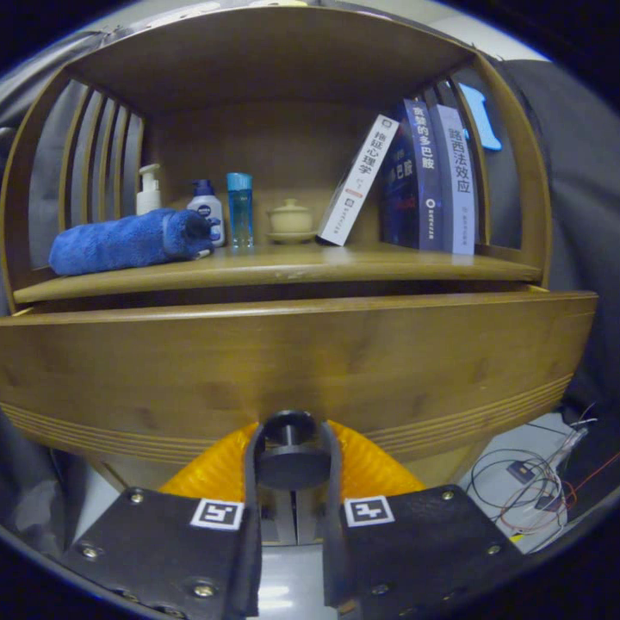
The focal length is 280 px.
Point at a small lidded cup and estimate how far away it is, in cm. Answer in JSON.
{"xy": [291, 219], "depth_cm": 40.0}
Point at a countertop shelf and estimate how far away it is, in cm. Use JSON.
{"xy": [288, 266], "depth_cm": 19.2}
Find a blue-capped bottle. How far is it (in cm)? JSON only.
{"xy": [206, 207], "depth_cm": 41.4}
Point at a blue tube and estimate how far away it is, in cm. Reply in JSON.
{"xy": [239, 208], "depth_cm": 41.3}
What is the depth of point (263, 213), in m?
0.49
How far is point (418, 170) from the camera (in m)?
0.29
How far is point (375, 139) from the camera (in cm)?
30.3
